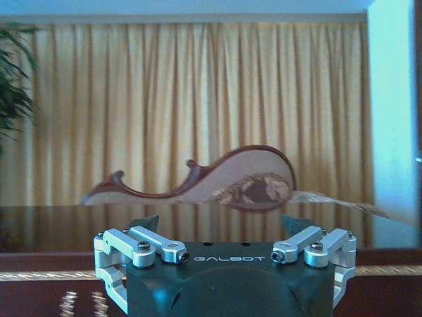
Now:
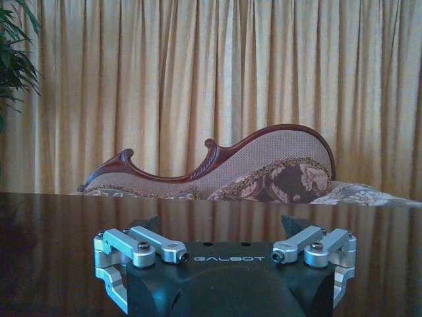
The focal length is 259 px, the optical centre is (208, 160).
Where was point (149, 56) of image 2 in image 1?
[134, 88]
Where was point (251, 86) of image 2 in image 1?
[224, 112]
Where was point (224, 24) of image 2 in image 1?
[199, 60]
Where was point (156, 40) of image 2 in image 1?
[140, 74]
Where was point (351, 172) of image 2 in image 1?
[311, 183]
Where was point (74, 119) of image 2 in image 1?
[66, 145]
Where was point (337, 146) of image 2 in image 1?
[298, 161]
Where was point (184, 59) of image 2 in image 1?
[165, 90]
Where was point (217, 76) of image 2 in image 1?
[195, 105]
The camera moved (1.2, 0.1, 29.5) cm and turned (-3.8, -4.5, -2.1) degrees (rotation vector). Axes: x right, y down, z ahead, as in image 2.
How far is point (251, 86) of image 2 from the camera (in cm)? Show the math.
Match in image 1: (224, 112)
Lens distortion: small
Without the rotation = (224, 112) rotated by (3.8, 4.5, 2.1) degrees = (247, 95)
Shift in y = 95 - 86 = 9 px, too small to triangulate
Estimated depth: about 221.4 cm
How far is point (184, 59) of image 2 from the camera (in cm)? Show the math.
Match in image 1: (165, 90)
Lens distortion: small
Without the rotation = (165, 90) rotated by (3.8, 4.5, 2.1) degrees = (188, 71)
Shift in y = 71 - 59 = 12 px
Pixels from centre = 71 - 160 = -89 px
Depth = (focal length * move down - pixels from centre * move ahead) / shift = (259 * 0.1 - (-89) * 29.5) / 12 = (25.9 - (-2625.5)) / 12 = 2651.4 / 12 = 221.0 cm
